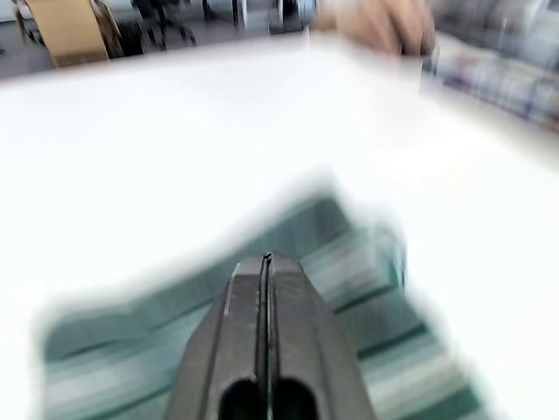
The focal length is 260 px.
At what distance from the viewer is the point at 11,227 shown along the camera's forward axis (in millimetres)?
239

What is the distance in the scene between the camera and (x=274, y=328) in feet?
0.20

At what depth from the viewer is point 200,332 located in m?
0.06

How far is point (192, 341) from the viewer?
2.34 inches

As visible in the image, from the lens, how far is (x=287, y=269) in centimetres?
7.7

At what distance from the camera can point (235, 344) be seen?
58 mm

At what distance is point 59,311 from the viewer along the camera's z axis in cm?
18.1
